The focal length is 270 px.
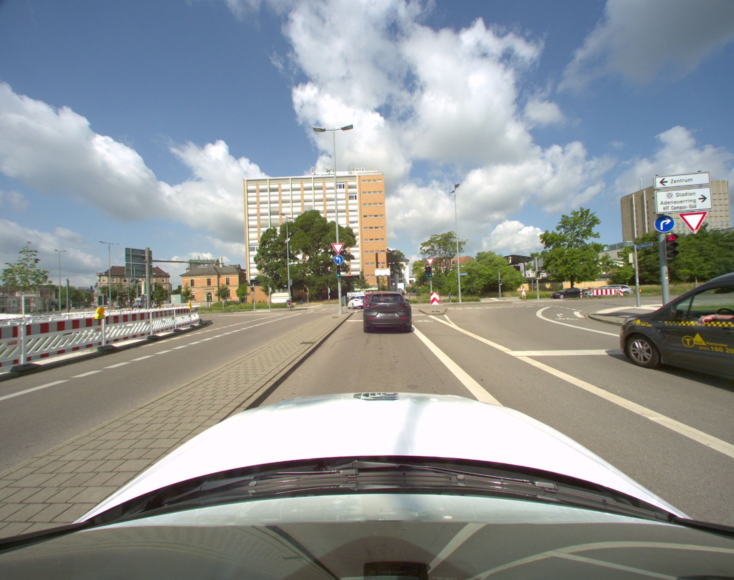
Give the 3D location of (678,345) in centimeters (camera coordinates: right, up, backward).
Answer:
(518, -94, -464)

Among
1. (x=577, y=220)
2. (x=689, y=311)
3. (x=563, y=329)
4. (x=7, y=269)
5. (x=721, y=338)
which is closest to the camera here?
(x=721, y=338)

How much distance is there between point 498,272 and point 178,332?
4356 cm

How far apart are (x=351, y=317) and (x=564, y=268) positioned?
148 ft

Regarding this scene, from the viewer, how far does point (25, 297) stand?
17.9 m

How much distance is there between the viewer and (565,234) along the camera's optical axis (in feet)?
161

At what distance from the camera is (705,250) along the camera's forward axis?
52.6 meters

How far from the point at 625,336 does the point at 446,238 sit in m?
67.1

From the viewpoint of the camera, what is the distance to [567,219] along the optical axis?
51201 mm

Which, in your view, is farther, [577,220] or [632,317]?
[577,220]

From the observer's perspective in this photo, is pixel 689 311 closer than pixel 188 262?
Yes

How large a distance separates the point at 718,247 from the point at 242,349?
8554 cm

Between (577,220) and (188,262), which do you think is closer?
(188,262)

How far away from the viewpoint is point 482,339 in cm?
845

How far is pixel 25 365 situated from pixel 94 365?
1266 mm

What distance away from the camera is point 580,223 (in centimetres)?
4960

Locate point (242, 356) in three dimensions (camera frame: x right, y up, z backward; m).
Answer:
(-2.94, -1.52, -6.22)

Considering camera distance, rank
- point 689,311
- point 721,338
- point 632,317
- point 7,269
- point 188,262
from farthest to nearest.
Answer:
point 188,262
point 7,269
point 632,317
point 689,311
point 721,338

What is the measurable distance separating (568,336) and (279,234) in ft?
202

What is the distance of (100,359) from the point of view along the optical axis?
7.67m

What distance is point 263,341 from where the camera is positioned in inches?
352

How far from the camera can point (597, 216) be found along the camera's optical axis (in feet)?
152

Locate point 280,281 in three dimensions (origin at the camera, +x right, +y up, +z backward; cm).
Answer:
(-1863, 144, -5596)
